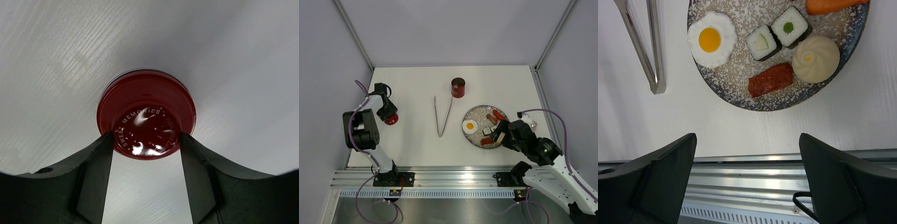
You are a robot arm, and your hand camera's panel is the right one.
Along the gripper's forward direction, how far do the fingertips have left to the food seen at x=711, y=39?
That'd be 21.0 cm.
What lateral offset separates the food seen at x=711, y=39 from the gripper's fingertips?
I'd say 6.0 cm to the left.
